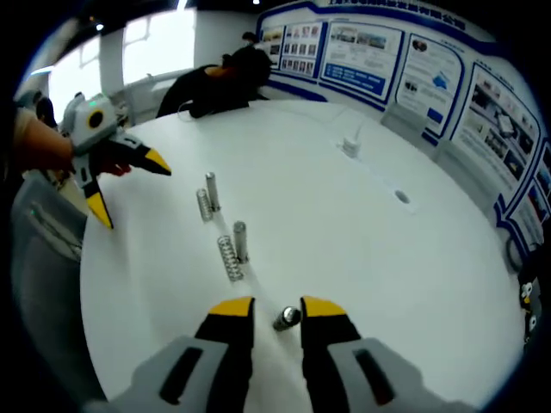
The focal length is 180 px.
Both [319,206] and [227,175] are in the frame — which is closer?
[319,206]

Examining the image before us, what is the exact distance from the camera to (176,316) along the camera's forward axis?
139mm

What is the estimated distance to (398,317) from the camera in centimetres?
15.9

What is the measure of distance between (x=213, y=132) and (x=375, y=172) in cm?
42.3

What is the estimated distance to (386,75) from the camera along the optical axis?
53.01 inches

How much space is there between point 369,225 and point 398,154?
443mm

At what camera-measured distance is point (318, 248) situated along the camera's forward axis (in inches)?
8.66

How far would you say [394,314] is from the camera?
0.531 ft

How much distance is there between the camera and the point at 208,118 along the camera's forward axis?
1.630 ft

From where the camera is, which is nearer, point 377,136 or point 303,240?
point 303,240

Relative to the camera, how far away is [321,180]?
321mm

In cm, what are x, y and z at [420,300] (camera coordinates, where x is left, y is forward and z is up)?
(-19.9, 17.3, -12.4)

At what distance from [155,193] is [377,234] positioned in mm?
362

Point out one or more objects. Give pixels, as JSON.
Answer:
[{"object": "pin", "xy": [286, 319]}]

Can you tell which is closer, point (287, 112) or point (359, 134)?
point (359, 134)

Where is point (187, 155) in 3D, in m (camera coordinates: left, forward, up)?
(0.192, 0.333, 0.120)

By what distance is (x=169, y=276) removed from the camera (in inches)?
6.53

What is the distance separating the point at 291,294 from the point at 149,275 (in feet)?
0.535
